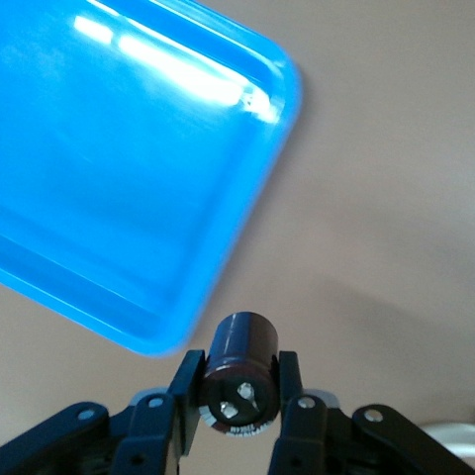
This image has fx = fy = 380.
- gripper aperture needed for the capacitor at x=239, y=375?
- 2.7 cm
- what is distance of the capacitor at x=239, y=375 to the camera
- 13.4 cm
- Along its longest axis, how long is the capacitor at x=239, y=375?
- 5.2 cm
